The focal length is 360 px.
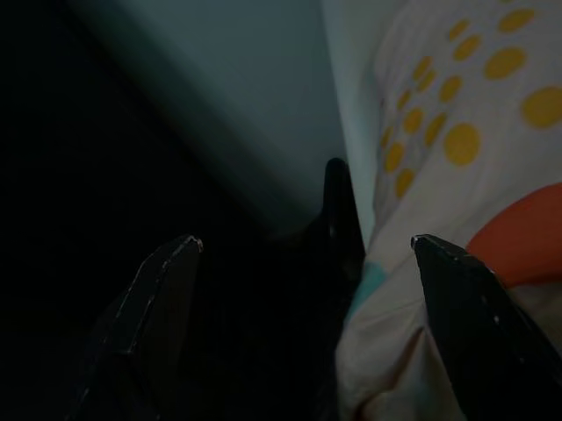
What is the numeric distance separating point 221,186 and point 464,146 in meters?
0.782

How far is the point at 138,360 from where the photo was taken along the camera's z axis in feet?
0.222

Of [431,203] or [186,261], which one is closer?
[186,261]

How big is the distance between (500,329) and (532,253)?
36mm

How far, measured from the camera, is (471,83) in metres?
0.165

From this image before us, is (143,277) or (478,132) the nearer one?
(143,277)

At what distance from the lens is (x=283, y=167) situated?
0.883 meters

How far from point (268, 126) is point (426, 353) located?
2.558ft

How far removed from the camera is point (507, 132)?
5.41 inches

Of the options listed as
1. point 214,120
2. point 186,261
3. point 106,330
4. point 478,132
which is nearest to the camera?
point 106,330

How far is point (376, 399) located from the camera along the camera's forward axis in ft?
0.394

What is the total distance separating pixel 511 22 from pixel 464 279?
5.72 inches

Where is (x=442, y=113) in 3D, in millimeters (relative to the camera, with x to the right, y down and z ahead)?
(77, -47, 174)

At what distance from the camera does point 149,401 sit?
0.230 feet

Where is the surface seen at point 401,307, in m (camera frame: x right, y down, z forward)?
(0.039, 0.033, 0.120)

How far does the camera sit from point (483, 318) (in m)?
0.075

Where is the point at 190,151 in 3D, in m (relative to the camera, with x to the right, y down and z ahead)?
(-0.227, -0.143, 0.873)

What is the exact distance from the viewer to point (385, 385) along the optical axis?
4.68 inches

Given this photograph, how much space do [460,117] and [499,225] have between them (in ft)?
0.239

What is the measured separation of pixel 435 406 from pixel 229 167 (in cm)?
82.8

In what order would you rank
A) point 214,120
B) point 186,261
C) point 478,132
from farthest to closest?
point 214,120, point 478,132, point 186,261

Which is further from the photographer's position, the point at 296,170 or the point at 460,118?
the point at 296,170

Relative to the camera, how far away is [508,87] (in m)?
0.146
